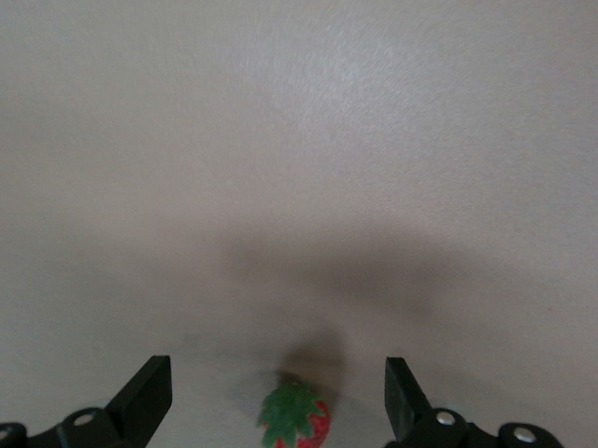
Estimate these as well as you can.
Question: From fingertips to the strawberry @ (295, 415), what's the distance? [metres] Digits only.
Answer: 0.023

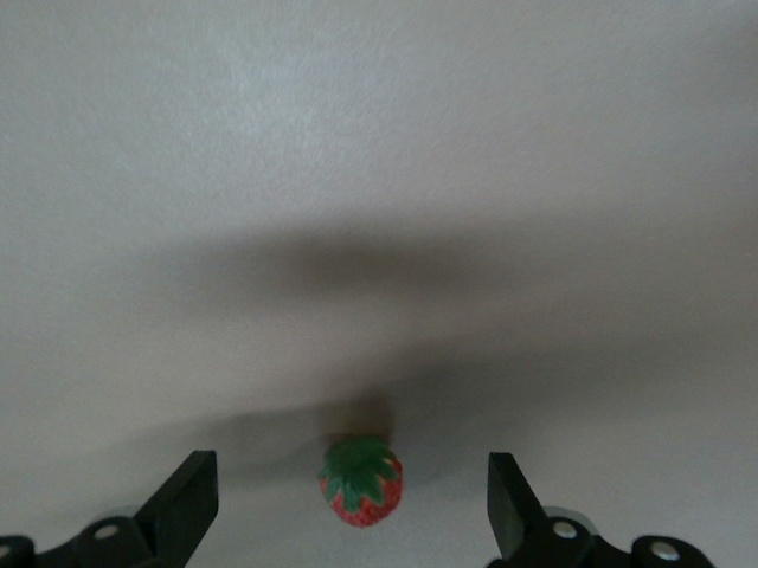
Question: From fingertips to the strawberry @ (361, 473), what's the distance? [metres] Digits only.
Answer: 0.005

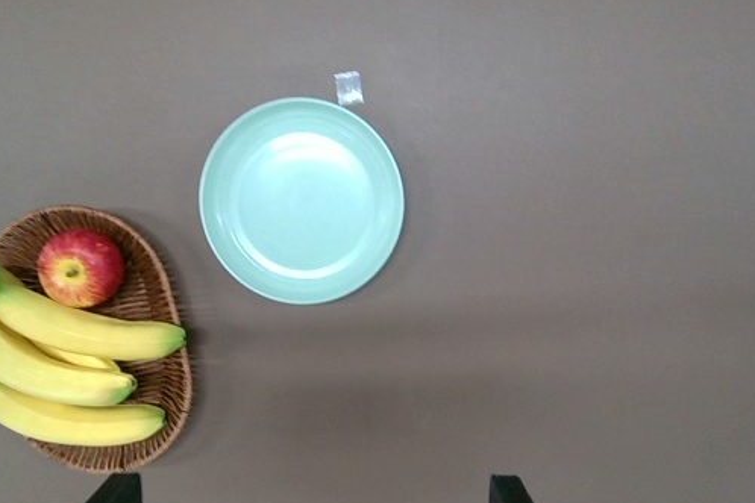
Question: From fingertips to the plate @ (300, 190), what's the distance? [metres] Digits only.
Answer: 0.443

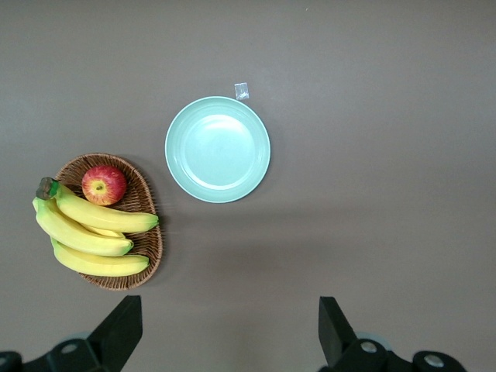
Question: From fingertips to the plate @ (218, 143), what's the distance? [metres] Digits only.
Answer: 0.443

